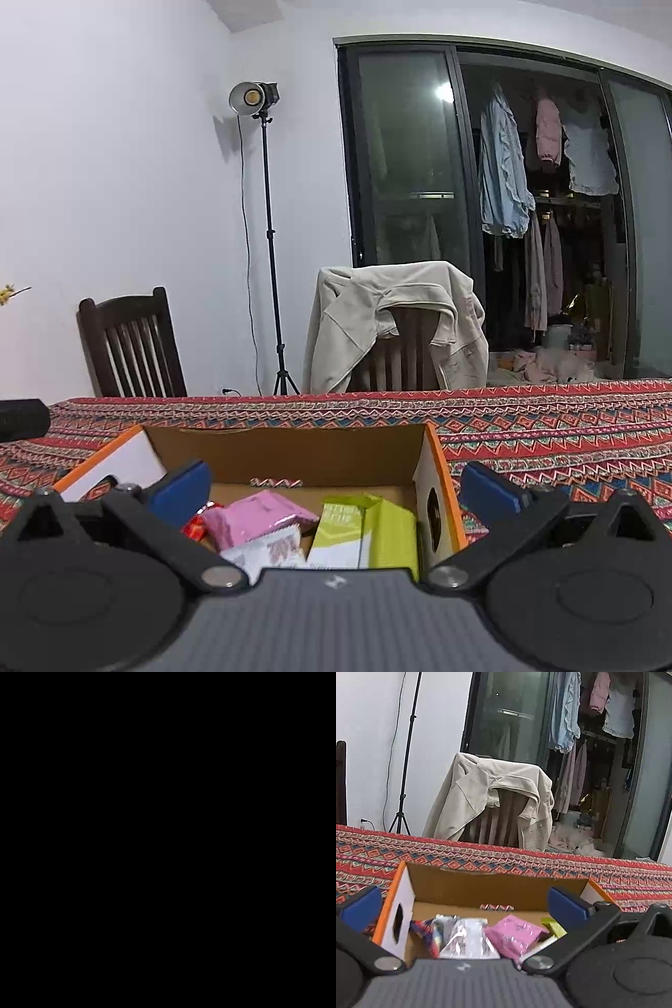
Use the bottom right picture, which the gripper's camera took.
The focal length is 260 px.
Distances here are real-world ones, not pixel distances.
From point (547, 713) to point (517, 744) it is 0.36 meters.
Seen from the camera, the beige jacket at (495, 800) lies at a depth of 1.22 meters.
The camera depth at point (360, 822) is 1.35 meters.
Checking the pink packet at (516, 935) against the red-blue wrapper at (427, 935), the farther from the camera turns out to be the pink packet.
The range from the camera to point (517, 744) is 2.06 meters.
